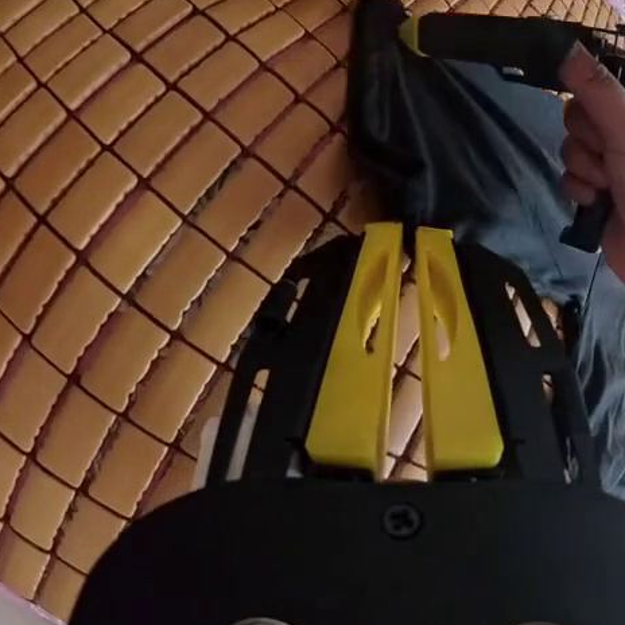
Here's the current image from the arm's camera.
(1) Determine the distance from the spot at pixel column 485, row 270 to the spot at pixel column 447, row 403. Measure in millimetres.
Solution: approx. 41 mm
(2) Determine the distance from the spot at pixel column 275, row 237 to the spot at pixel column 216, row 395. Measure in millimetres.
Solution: approx. 73 mm
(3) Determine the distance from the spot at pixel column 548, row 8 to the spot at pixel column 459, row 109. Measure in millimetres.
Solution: approx. 253 mm
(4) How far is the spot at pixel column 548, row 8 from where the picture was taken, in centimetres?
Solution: approx. 24.9 cm
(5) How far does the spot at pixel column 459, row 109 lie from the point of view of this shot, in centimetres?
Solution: approx. 18.5 cm
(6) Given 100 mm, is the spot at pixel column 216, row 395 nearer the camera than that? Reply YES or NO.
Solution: NO
